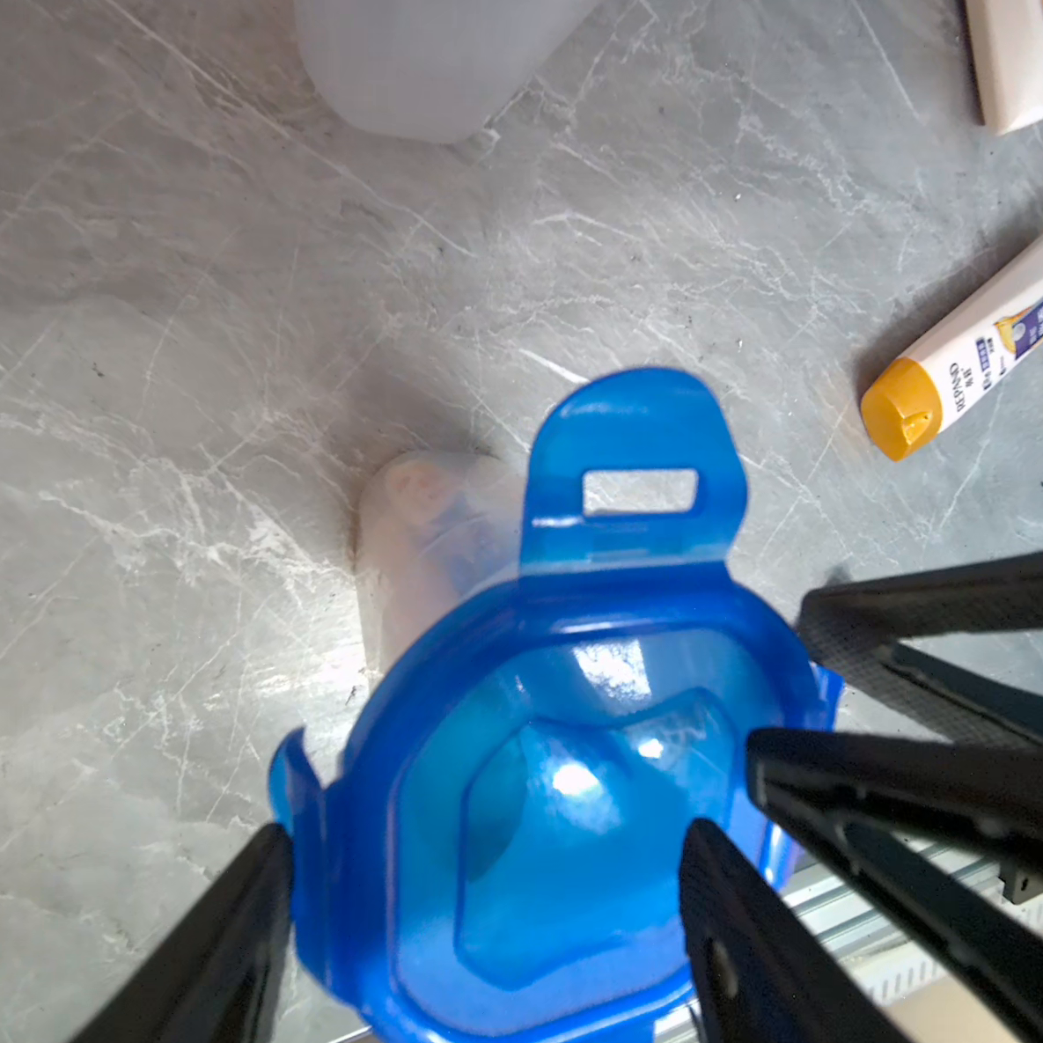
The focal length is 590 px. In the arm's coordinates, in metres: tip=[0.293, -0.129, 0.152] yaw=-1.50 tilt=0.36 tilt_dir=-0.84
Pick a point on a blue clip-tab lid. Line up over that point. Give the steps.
Blue clip-tab lid: pixel (542, 714)
Spot straight below the gripper: (491, 853)
Offset right in the image ≈ 0.006 m
Offset up in the image ≈ 0.027 m
Image right, in the arm's axes = (cos(yaw), sin(yaw)) = (cos(-1.50), sin(-1.50)) = (0.071, -0.997)
Image up, in the arm's axes = (-sin(yaw), cos(yaw)) = (0.997, 0.071)
Move = offset right · image right + offset up · image up = 0.006 · (0.071, -0.997) + 0.027 · (0.997, 0.071) = (0.027, -0.004) m
New position = tip + move = (0.293, -0.129) + (0.027, -0.004) = (0.320, -0.133) m
Distance to move = √(0.027² + (-0.004)²) = 0.027 m
Lined up before the move (within 0.02 m)? 0.027 ≥ 0.02, so no
